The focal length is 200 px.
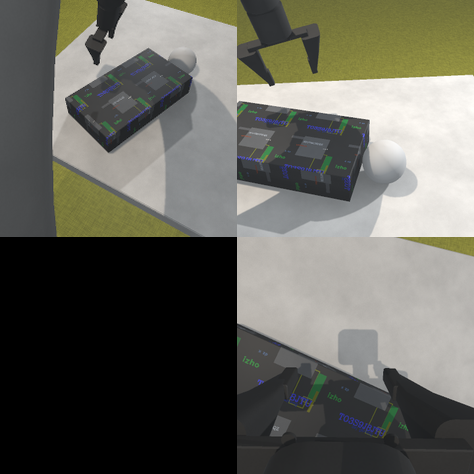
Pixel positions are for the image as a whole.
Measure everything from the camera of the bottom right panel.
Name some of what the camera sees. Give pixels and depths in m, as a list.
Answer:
- box (311, 398): 0.204 m

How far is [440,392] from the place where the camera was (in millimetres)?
309

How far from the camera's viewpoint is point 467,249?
1.289 meters

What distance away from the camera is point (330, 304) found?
0.251 meters

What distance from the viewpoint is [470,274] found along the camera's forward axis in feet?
1.001

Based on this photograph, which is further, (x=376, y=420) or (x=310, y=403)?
(x=376, y=420)

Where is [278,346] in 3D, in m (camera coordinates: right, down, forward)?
(-0.078, -0.009, 0.190)

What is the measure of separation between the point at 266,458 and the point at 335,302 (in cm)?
21.5

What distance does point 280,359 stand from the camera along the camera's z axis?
0.192 meters

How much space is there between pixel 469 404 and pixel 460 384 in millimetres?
35

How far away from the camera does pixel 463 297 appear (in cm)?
30.5

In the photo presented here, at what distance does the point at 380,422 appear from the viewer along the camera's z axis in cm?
22.9

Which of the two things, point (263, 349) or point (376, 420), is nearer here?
point (263, 349)

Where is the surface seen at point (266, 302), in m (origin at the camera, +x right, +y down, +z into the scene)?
(-0.109, -0.065, 0.229)

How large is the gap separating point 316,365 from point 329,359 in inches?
2.17

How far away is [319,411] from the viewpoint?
0.208 m

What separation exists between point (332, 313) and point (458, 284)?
191mm
